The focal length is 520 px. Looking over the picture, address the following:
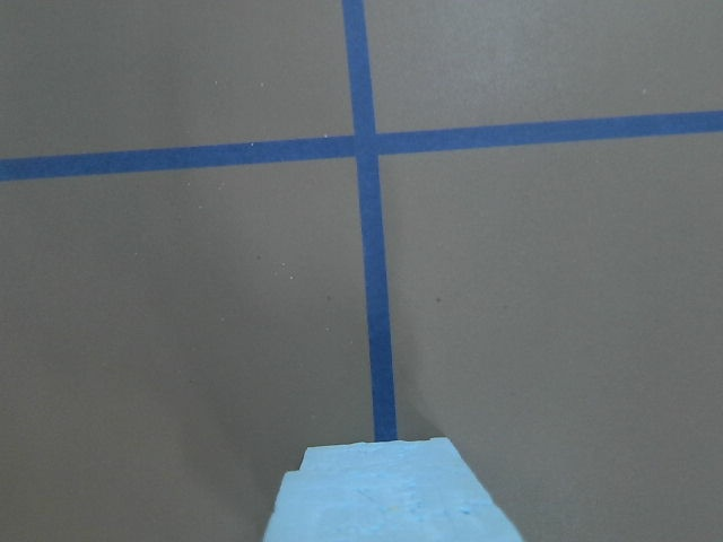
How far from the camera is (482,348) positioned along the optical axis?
9.03 inches

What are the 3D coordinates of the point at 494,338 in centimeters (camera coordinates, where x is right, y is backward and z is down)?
(5.8, -23.0, 2.8)

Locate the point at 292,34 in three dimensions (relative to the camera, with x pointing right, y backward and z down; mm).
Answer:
(-32, -238, -108)

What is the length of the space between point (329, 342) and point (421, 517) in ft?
0.337

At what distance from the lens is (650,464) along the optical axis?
22.6cm

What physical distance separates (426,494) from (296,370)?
3.56 inches

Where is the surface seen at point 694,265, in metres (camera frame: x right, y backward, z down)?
(0.148, -0.232, -0.003)

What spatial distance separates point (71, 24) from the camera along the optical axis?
238 mm

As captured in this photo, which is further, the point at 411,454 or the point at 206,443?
the point at 206,443

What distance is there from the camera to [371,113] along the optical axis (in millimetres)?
236

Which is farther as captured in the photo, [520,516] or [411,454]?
[520,516]

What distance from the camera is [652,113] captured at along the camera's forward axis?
0.236 m

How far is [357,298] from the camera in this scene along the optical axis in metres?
0.230

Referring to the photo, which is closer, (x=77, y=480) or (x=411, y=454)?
(x=411, y=454)

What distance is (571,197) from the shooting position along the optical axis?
0.234 metres

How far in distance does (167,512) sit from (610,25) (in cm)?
29.2

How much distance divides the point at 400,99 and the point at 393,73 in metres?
0.012

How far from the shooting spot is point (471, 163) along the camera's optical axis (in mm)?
235

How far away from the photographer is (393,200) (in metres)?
0.234

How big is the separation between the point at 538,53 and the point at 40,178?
231 millimetres

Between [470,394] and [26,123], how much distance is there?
23.2cm
